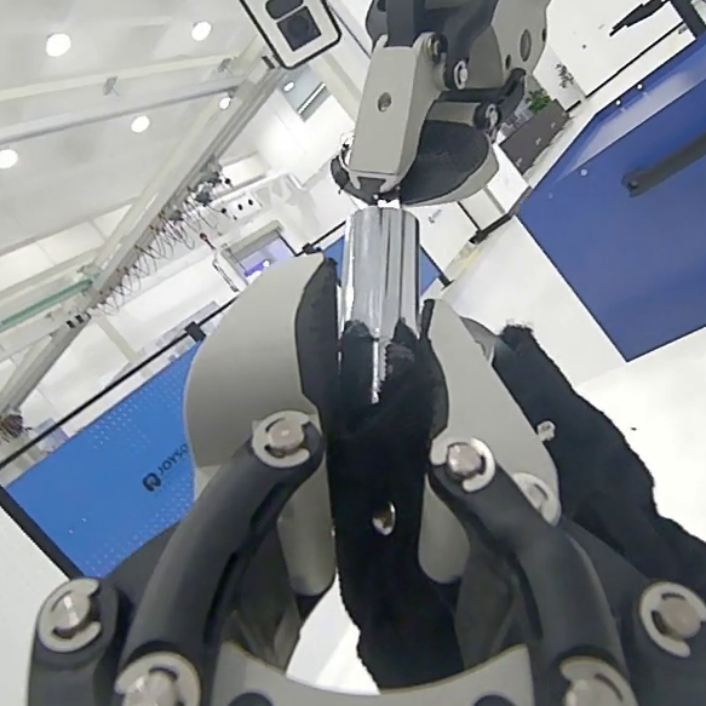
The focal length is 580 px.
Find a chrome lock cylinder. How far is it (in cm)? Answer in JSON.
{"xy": [379, 271], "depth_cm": 12.6}
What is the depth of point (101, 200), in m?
6.396
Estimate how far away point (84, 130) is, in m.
5.497
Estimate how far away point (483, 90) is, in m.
0.220
